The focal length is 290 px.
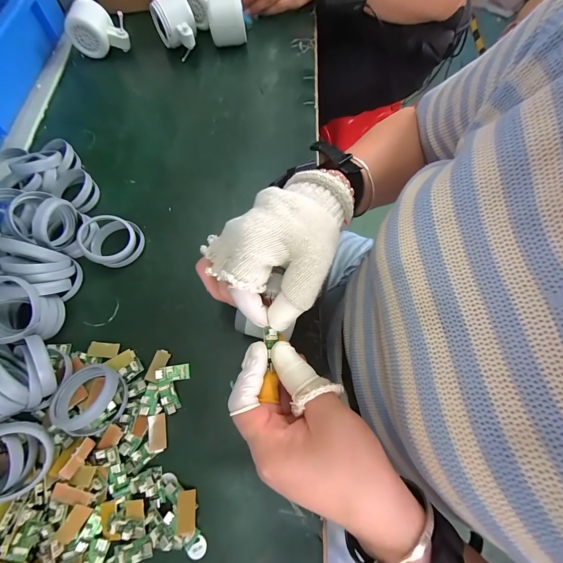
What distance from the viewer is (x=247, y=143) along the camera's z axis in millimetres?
419

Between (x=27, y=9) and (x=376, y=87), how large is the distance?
0.752m

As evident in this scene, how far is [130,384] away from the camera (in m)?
0.295

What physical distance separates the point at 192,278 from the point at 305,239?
0.577 ft

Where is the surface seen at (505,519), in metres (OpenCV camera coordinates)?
(0.113, 0.120, 0.145)

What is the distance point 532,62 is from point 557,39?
1.3 cm

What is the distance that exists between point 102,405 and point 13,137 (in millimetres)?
417

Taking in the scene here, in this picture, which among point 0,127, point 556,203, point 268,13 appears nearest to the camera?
point 556,203

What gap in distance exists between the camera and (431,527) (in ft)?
0.557

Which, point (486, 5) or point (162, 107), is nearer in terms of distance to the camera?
point (162, 107)

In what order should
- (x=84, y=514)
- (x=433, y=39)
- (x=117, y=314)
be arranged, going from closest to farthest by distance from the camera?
(x=84, y=514), (x=117, y=314), (x=433, y=39)

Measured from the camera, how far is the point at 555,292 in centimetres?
14.5

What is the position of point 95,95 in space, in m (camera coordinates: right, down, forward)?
(-0.293, -0.294, 0.454)

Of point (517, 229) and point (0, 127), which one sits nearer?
point (517, 229)

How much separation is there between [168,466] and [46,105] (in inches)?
21.54

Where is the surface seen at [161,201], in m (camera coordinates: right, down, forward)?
(-0.157, -0.105, 0.378)

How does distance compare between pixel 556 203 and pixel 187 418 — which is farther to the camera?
pixel 187 418

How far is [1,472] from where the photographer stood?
0.261 m

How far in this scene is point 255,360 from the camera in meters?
0.205

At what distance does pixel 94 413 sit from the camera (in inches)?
10.08

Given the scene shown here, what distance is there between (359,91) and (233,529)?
3.139 feet

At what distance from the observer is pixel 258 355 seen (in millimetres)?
207

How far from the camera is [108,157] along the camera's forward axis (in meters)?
0.411
